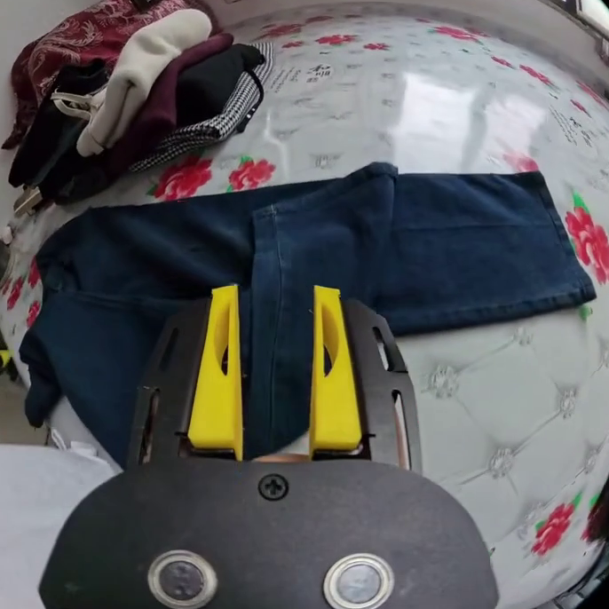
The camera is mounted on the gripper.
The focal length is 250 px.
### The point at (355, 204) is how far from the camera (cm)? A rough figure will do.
30 cm

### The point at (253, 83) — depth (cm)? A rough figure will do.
44 cm

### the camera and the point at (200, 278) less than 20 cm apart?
nope

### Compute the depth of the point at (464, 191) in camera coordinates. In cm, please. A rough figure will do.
29 cm

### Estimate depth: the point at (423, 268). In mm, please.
268 mm

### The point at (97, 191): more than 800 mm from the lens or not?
nope

